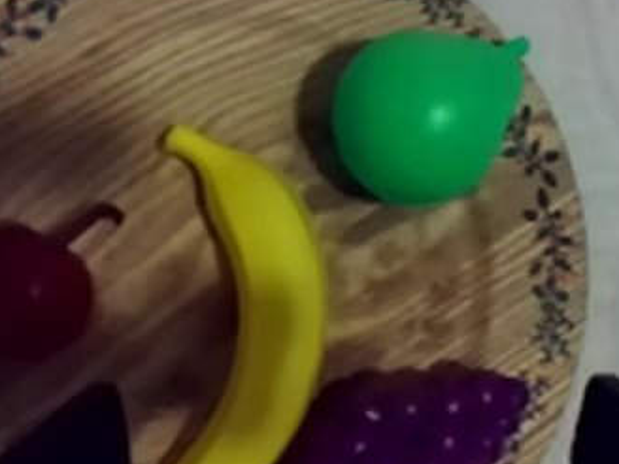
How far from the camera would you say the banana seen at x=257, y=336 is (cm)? Approx. 27.3 cm
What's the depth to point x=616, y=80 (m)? Approx. 0.363 m
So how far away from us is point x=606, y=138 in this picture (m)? Approx. 0.359 m
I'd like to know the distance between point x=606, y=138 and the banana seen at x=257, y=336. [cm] Approx. 21.4 cm
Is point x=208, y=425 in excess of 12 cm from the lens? Yes
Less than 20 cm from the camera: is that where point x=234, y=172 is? No
